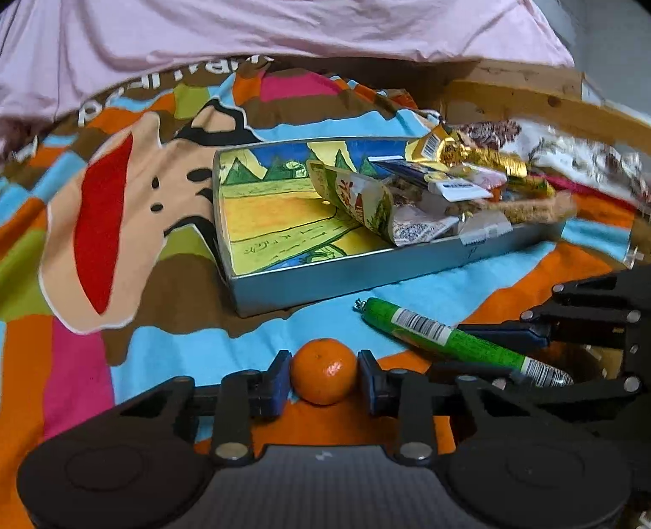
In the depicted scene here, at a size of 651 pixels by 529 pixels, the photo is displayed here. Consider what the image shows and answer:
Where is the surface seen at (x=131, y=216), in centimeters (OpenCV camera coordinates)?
(-18.7, -4.9, 25.9)

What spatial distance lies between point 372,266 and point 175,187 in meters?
0.242

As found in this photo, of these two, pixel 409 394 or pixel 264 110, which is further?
pixel 264 110

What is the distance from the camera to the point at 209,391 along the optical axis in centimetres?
9.2

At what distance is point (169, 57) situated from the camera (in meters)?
0.445

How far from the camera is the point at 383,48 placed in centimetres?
54.9

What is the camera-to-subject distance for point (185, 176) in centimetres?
33.2

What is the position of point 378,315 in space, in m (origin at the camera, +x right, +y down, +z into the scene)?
(0.032, 0.030, 0.184)

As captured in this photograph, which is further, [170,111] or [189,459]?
[170,111]

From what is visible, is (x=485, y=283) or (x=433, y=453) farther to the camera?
(x=485, y=283)

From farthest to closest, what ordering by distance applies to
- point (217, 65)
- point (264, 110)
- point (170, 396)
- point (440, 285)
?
1. point (217, 65)
2. point (264, 110)
3. point (440, 285)
4. point (170, 396)

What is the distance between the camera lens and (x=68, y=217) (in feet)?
0.663

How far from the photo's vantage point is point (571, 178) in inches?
13.17

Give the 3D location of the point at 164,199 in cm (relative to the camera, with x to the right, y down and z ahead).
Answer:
(-17.0, -7.1, 29.6)

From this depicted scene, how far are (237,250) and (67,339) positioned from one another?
153 mm

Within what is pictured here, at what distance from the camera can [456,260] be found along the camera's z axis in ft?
0.761

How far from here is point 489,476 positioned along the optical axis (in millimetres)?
44

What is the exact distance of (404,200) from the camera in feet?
0.865

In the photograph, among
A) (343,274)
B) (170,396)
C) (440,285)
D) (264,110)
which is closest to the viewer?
(170,396)

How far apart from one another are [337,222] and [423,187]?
0.086 m

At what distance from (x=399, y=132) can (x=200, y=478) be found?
1.761 ft

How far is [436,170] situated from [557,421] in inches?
10.19

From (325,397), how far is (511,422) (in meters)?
0.084
